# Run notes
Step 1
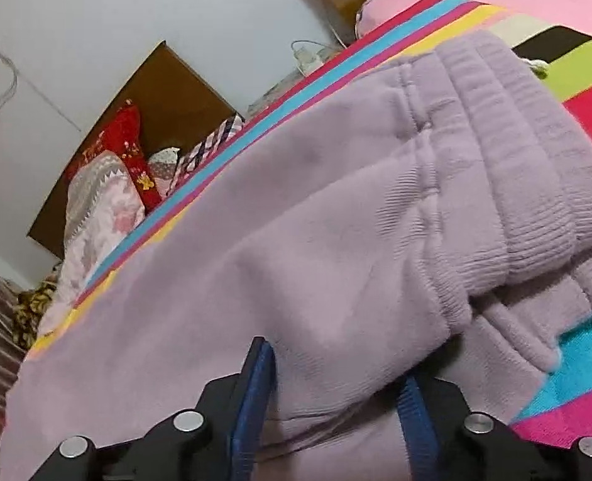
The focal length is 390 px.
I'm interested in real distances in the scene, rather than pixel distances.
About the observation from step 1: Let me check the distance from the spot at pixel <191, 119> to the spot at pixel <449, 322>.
173.1cm.
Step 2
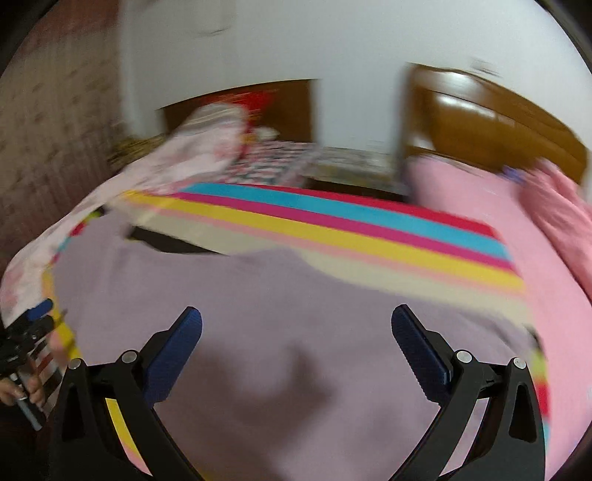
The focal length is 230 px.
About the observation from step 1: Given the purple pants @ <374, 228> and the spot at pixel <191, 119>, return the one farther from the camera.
The spot at pixel <191, 119>.
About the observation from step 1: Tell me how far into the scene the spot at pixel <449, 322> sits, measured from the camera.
9.3cm.
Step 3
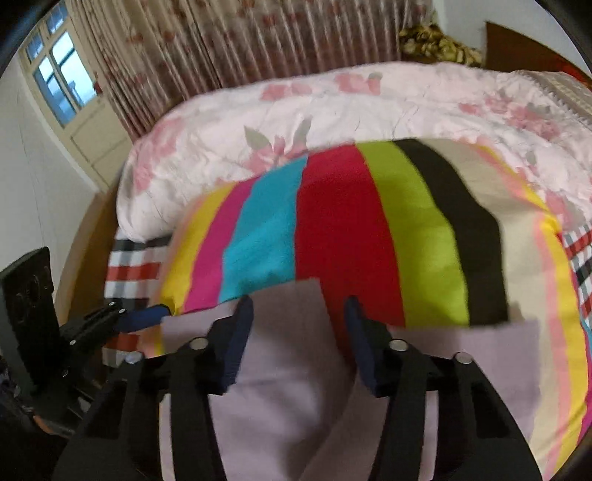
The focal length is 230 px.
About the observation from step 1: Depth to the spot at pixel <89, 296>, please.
62.1cm.
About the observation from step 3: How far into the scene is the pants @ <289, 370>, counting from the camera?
12.0cm.
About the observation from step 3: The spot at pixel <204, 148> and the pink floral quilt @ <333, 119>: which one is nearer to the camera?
The pink floral quilt @ <333, 119>.
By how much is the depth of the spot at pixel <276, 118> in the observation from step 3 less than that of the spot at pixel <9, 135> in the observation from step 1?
125.7cm.
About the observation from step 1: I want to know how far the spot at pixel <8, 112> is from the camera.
157.7cm.
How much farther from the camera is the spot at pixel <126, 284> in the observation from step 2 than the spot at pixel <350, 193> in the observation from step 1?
13.9cm.
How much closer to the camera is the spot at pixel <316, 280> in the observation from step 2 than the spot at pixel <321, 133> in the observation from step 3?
8.9cm.
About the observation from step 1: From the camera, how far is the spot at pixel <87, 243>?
146.4cm.
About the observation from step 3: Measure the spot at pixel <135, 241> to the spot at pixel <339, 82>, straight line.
71.7cm.
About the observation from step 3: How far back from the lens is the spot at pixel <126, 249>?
47.3cm.
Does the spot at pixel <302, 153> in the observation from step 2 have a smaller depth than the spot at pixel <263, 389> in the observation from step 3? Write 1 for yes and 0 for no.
0
